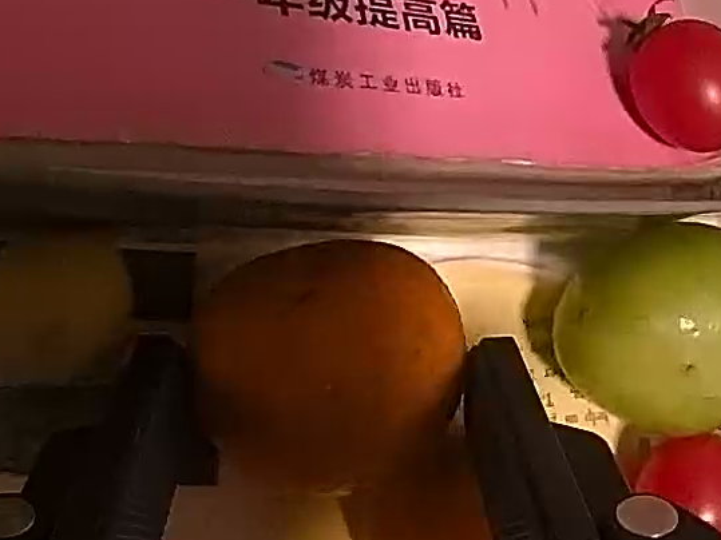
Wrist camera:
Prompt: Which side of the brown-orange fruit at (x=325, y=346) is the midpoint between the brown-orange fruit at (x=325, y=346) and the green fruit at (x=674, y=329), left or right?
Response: right

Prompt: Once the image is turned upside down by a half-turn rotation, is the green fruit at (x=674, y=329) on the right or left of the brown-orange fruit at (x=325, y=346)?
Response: left

